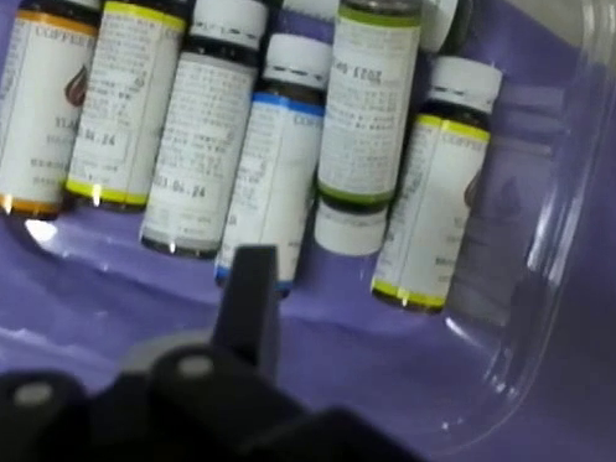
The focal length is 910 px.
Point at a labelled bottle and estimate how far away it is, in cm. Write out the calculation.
Position in the image: (51, 30)
Edge pixels: (1, 75), (83, 92)
Size in pixels = √((83 − 1)² + (92 − 75)²) = 84 px
Real size ≈ 2.4 cm
Distance from the camera = focal length × real size / size in pixels = 910 × 2.4 / 84 = 26.0 cm
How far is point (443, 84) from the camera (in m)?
0.28
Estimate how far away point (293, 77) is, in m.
0.27
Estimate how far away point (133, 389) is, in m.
0.12
